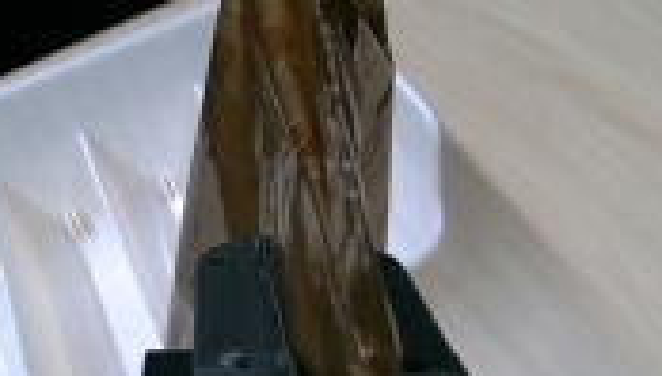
the surface at (150, 85) range from camera:
15 inches
3D distance between the surface at (408, 142) and the surface at (157, 214):
5 inches
nearer to lens (the surface at (447, 127) / the surface at (408, 142)):
the surface at (408, 142)
the surface at (466, 127) z-depth:
17 inches
depth reading for the surface at (618, 328):
14 inches
depth of the surface at (310, 256):
3 inches
viewer distance to the surface at (157, 214):
15 inches
straight-line distance the surface at (618, 328) to the surface at (310, 256):
11 inches
